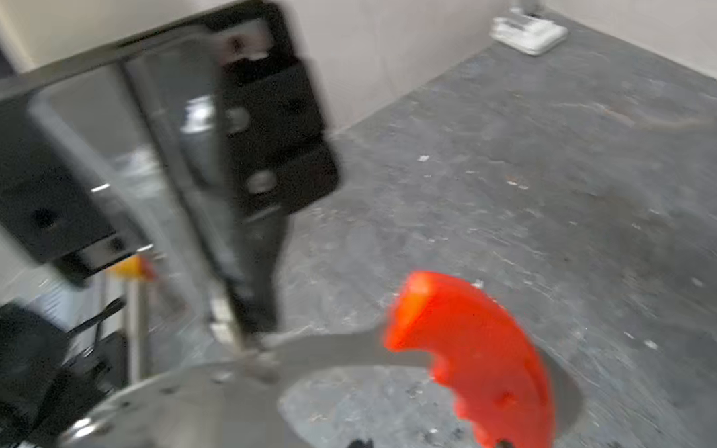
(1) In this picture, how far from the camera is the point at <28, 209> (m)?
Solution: 0.145 m
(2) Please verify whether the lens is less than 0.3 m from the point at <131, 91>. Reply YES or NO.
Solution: YES
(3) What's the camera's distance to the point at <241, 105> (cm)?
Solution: 16.0 cm
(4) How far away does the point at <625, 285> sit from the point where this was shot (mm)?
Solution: 366 mm
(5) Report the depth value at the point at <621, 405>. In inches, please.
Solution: 12.3 in
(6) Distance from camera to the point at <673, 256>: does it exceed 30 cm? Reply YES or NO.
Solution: YES
